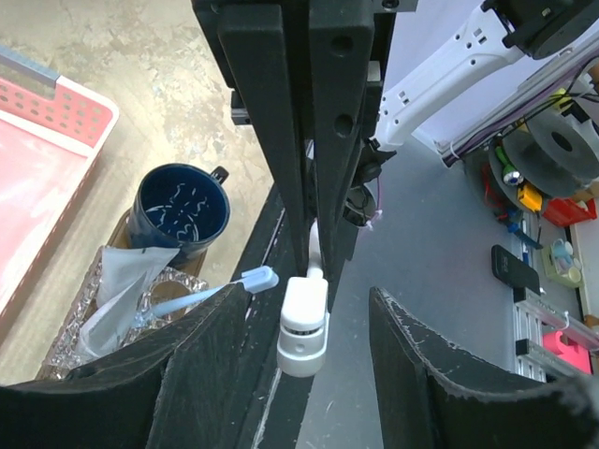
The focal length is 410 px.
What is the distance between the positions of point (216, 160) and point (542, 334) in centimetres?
71.1

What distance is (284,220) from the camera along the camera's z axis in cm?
59.8

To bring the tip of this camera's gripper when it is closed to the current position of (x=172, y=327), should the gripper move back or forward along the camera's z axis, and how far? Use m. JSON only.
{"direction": "back", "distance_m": 0.047}

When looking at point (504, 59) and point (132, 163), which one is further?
point (132, 163)

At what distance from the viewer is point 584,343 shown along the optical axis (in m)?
0.823

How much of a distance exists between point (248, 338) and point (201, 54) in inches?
17.66

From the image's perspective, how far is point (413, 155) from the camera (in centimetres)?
81.4

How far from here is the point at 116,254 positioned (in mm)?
280

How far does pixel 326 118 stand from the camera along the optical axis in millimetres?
155

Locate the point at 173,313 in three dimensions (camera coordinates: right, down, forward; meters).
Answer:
(-0.111, 0.079, 0.363)

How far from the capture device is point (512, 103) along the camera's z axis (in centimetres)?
73.7

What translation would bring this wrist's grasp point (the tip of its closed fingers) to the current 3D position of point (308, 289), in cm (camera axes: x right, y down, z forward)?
(0.0, -0.4, -1.6)

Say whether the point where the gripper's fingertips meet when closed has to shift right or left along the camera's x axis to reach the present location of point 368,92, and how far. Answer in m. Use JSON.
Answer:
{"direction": "right", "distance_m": 0.028}

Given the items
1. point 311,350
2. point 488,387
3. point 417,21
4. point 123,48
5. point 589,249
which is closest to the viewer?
point 488,387

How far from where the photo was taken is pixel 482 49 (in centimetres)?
41.9

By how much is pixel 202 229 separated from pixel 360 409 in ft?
1.010

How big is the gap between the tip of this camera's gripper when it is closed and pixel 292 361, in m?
0.030

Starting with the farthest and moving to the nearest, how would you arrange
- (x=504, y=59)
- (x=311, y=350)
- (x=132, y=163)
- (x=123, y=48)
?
(x=123, y=48)
(x=132, y=163)
(x=504, y=59)
(x=311, y=350)

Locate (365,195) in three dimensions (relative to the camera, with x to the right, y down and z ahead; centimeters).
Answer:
(11.1, -4.9, 67.1)

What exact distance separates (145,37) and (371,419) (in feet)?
2.063

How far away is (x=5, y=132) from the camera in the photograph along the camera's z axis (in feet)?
1.492

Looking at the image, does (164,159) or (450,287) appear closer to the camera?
(164,159)

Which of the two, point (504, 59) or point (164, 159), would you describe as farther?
point (164, 159)

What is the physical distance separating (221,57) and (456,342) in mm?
640

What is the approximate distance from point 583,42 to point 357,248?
1.590 ft

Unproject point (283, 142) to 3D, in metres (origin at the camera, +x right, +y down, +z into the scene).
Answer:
(-0.006, -0.033, 0.164)

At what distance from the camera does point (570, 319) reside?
2.657 ft
